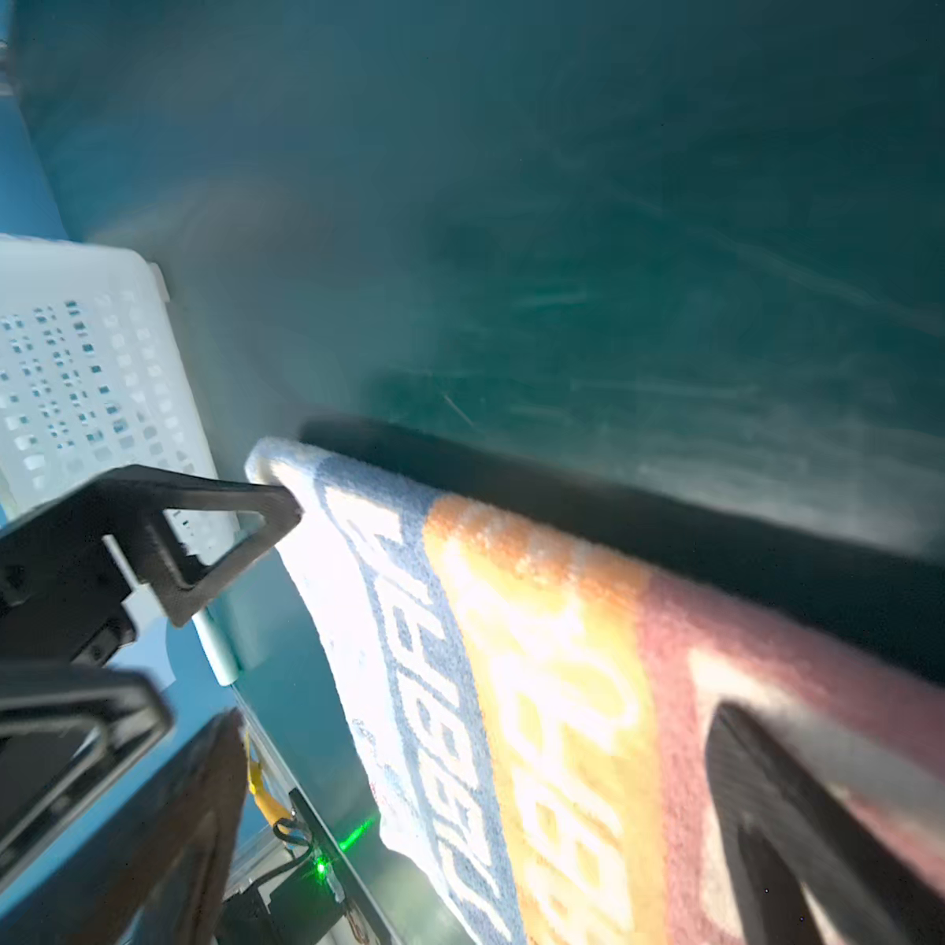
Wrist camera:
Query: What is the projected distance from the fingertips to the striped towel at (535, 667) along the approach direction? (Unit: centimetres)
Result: 2.8 centimetres ahead.
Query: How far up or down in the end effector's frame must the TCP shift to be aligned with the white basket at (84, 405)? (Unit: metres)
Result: In the gripper's own frame, the vertical correction needed to align with the white basket at (84, 405) is 0.023 metres down.
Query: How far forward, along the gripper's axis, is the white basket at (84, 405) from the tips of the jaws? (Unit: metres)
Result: About 0.197 metres along the axis.
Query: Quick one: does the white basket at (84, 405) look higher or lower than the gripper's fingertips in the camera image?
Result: In the camera image, the white basket at (84, 405) appears higher than the gripper's fingertips.
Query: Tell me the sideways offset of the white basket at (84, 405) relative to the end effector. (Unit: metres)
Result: 0.196 metres left to line up with the white basket at (84, 405).
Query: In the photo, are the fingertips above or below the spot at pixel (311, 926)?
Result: The fingertips appear above the spot at pixel (311, 926) in the photo.
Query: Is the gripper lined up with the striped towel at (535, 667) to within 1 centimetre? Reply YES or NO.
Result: NO
